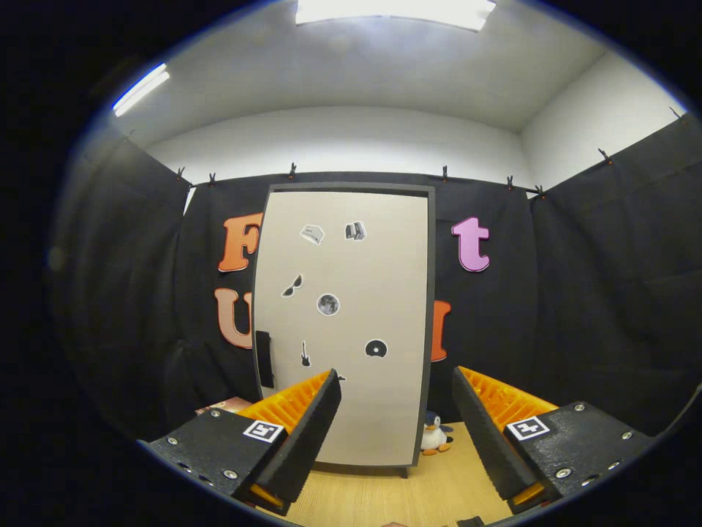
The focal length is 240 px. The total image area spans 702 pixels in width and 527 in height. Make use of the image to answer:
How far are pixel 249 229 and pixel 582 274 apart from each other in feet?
4.607

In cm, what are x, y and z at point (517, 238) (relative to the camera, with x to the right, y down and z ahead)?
(75.4, -14.5, 90.5)

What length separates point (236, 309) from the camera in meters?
1.001

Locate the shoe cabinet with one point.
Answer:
(344, 322)

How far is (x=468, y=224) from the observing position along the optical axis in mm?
976

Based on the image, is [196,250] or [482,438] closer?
[482,438]

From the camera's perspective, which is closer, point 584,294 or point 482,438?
point 482,438

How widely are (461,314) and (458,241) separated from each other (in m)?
0.370

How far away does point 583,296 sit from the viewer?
1.746 feet

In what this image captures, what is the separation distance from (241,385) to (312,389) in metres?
1.127

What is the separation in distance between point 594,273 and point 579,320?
0.207m

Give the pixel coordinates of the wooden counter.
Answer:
[423,490]

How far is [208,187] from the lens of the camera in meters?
1.216

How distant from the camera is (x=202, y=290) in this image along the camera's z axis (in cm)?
105.0

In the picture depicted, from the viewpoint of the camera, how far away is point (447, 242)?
38.45 inches

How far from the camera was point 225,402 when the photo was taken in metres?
0.700

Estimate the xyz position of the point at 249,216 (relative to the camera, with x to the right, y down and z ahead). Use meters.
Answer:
(-0.500, -0.260, 1.074)

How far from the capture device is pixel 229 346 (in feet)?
3.249

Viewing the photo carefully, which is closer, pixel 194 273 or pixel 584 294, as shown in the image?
pixel 584 294

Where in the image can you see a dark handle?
(265,358)

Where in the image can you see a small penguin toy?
(434, 434)
